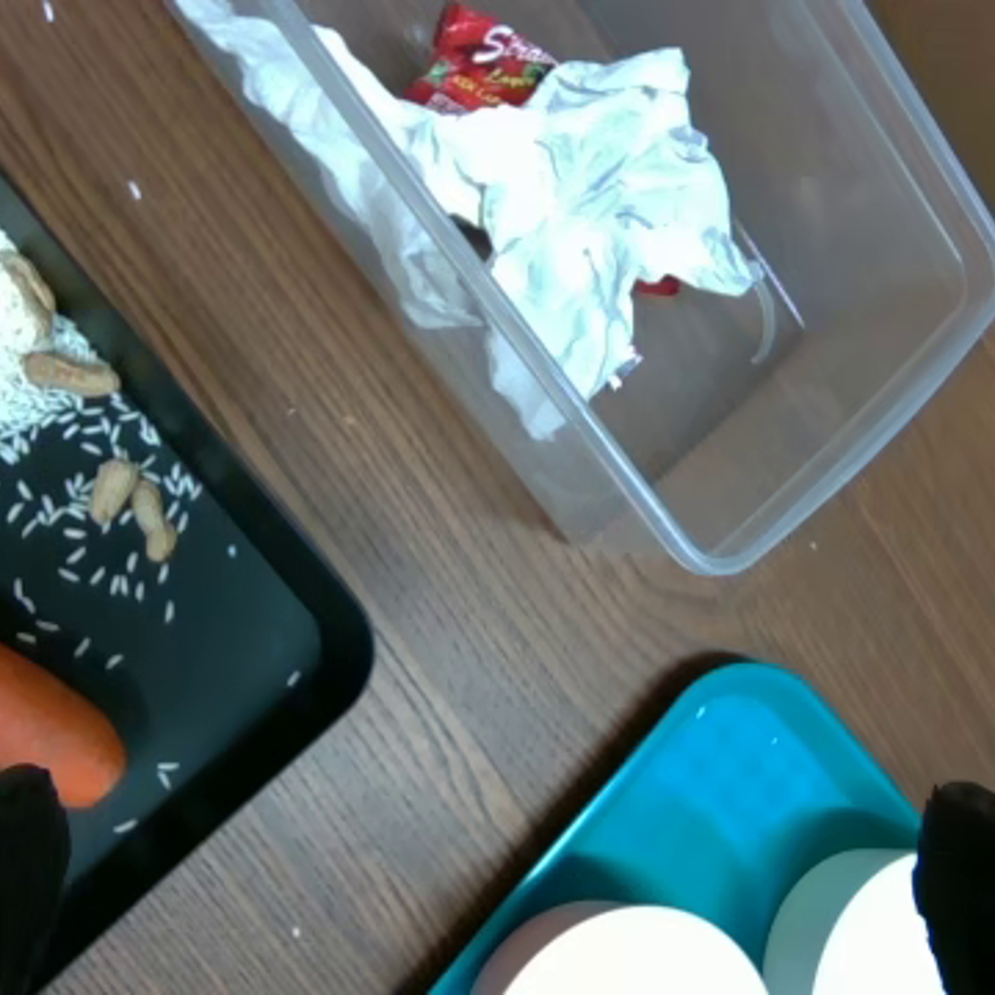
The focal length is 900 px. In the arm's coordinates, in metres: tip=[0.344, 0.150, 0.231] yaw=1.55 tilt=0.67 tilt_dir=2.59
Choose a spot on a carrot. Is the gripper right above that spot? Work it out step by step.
Carrot: pixel (9, 708)
Where the gripper would land: (238, 665)
Offset right in the image: about -0.068 m
Offset up in the image: about -0.010 m
Image right, in the arm's axes = (cos(yaw), sin(yaw)) = (cos(1.55), sin(1.55)) = (0.021, 1.000)
Image up, in the arm's axes = (-sin(yaw), cos(yaw)) = (-1.000, 0.021)
Move = offset right * image right + offset up * image up = -0.068 * (0.021, 1.000) + (-0.010) * (-1.000, 0.021) = (0.009, -0.068) m
New position = tip + move = (0.344, 0.150) + (0.009, -0.068) = (0.353, 0.082) m
Length of the move = sqrt(0.009^2 + (-0.068)^2) = 0.069 m
Lined up (within 0.02 m)? 0.069 >= 0.02, so no
